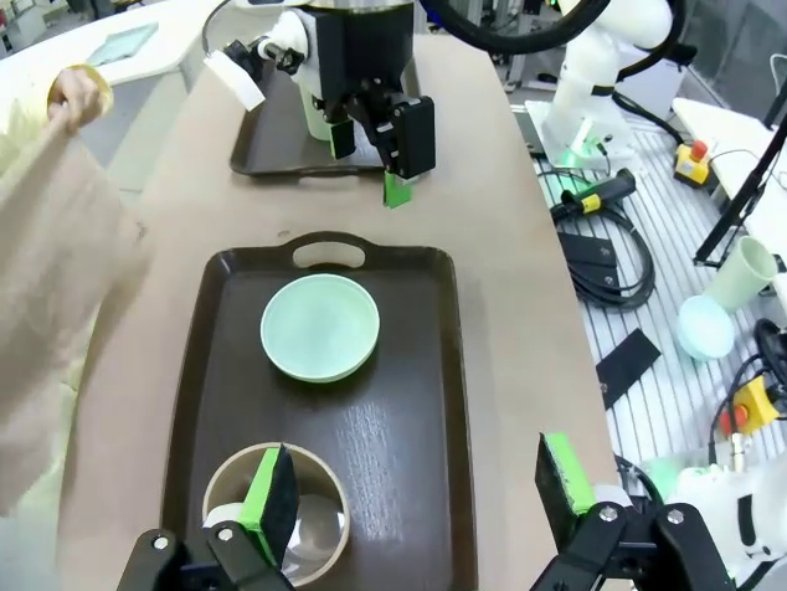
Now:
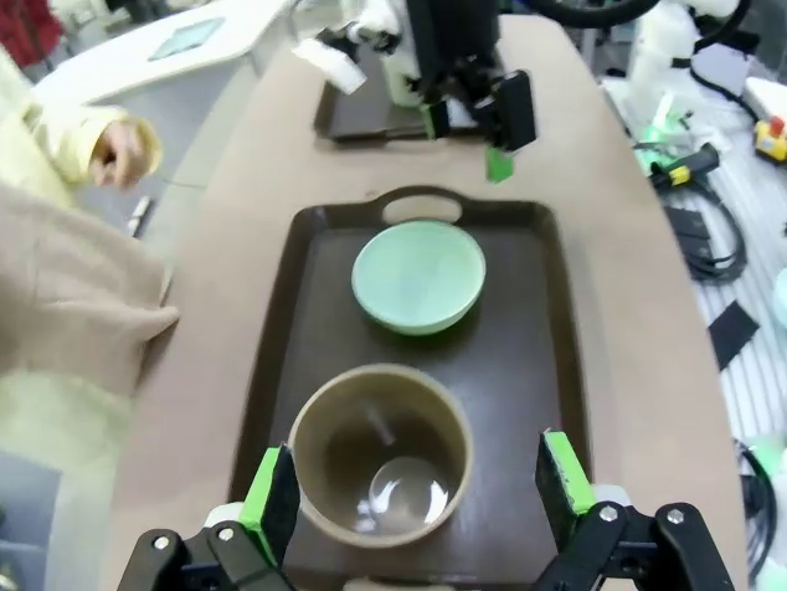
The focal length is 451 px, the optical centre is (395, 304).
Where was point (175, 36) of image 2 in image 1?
[108, 43]
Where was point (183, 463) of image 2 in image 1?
[119, 495]
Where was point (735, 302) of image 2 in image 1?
[638, 329]
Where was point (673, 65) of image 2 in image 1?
[594, 92]
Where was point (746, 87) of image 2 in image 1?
[673, 108]
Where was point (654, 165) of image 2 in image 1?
[566, 194]
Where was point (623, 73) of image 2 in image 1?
[555, 79]
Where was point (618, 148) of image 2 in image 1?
[526, 185]
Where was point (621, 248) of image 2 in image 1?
[517, 292]
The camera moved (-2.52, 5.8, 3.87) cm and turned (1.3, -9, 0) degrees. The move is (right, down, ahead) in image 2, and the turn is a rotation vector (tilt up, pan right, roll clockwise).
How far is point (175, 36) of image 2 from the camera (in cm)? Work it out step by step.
Same point in image 1: (108, 43)
Lens distortion: too large to triangulate
Depth ≈ 106.0 cm
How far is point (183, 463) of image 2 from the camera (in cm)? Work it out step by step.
Same point in image 1: (119, 495)
Lens distortion: too large to triangulate
Depth ≈ 37.1 cm
